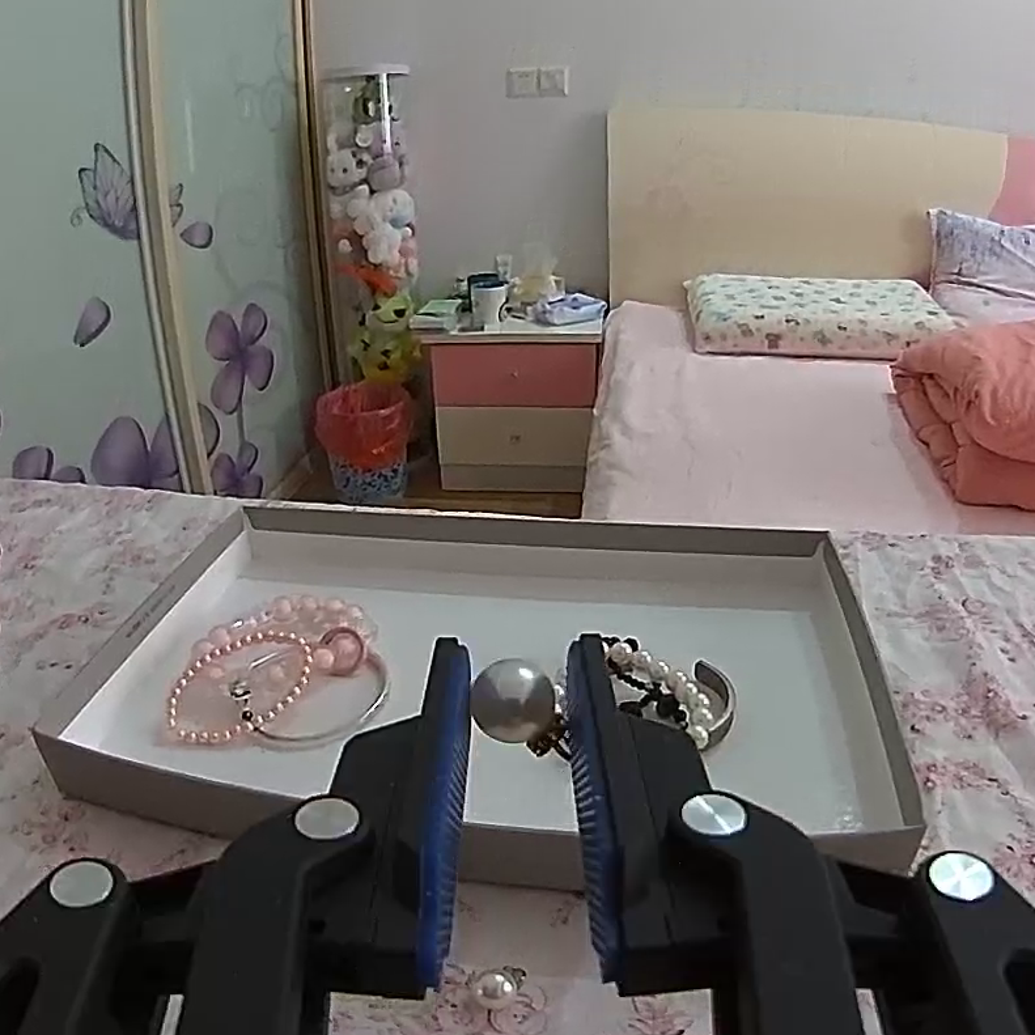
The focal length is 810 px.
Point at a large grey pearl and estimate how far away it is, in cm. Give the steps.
Location: (516, 700)
Edge pixels: (514, 658), (514, 743)
Apparent size = 743 - 658 = 85 px
Actual size ~ 1.3 cm
Distance = focal length * actual size / apparent size = 810 * 1.3 / 85 = 12.4 cm
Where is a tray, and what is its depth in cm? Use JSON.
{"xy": [653, 580], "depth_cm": 41.6}
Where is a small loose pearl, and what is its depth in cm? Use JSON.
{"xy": [492, 988], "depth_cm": 20.2}
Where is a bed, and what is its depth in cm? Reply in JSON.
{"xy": [784, 435], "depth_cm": 142.1}
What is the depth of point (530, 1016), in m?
0.20
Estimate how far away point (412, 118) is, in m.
2.23
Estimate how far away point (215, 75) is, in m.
1.71
